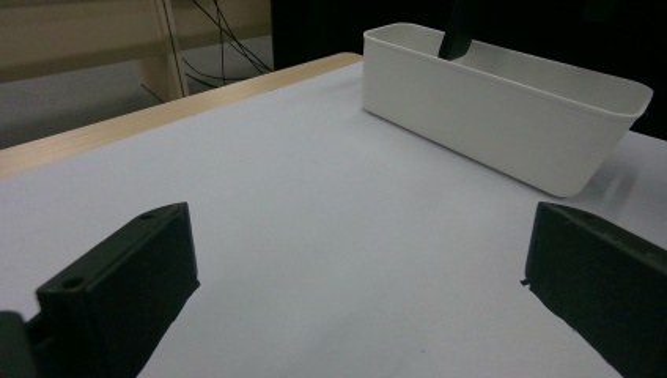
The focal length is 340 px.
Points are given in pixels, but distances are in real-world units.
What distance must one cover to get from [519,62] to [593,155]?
149mm

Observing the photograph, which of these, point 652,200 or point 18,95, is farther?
point 18,95

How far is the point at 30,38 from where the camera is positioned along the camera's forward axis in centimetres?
120.4

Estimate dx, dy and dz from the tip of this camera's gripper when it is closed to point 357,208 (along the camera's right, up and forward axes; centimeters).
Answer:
(1.2, -1.0, 19.2)

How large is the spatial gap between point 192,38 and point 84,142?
1.395 metres

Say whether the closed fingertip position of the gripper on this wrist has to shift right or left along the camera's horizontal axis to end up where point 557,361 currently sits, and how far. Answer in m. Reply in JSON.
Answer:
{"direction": "right", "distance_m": 0.128}

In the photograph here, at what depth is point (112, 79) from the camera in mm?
2040

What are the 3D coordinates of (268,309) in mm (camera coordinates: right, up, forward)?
(-43, -78, 222)

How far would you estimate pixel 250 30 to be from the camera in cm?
167.0

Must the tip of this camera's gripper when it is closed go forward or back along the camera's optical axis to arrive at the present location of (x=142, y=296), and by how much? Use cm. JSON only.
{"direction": "back", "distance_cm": 4.8}

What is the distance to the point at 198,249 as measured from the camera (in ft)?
0.837

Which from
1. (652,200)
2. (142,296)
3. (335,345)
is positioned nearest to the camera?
(142,296)

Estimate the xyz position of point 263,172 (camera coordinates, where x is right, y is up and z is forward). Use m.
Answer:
(-0.069, 0.017, 0.338)

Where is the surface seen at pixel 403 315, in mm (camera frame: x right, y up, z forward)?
(46, -84, 226)

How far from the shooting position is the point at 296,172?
342mm

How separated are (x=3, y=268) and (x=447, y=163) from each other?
38.4 cm

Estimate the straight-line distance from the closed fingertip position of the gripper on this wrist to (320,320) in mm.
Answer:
131

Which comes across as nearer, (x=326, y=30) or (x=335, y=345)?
(x=335, y=345)

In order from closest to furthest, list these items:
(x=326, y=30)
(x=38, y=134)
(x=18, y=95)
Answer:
(x=326, y=30)
(x=38, y=134)
(x=18, y=95)

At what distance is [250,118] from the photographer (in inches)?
16.53

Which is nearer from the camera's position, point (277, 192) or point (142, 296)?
point (142, 296)

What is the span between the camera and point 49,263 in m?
0.234

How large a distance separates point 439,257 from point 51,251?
28.7 cm

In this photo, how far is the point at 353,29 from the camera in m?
1.249

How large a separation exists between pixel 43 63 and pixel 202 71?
854 mm

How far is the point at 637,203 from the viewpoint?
341mm

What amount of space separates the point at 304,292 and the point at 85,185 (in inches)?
8.81
